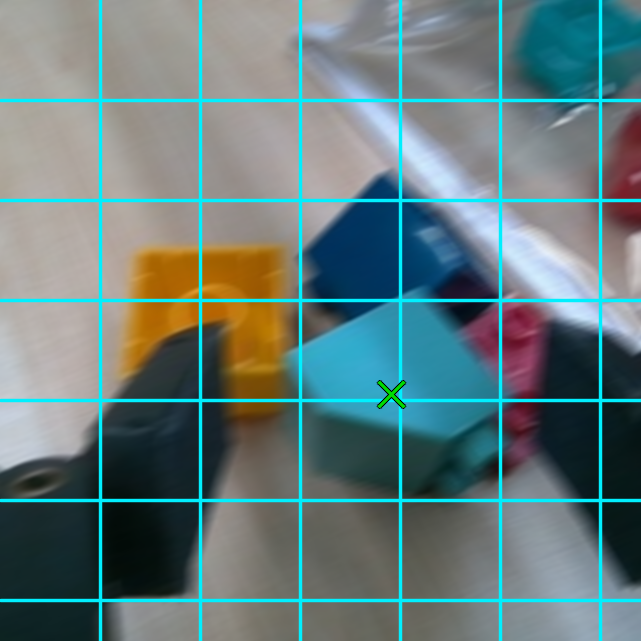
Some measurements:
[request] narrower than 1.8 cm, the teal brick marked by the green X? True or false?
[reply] false
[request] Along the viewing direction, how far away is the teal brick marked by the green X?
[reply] 10.3 cm
